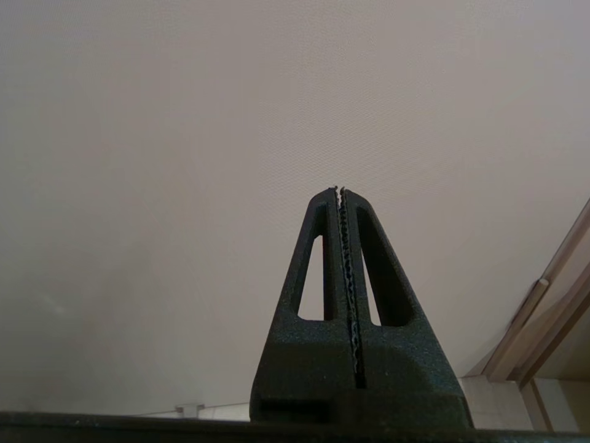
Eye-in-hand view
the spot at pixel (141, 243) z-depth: 20 in
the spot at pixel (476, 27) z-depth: 13 in
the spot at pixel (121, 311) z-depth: 23 in
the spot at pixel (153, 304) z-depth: 23 in
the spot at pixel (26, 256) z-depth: 20 in
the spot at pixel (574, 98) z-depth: 15 in
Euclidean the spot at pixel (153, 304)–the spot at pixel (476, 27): 21 in
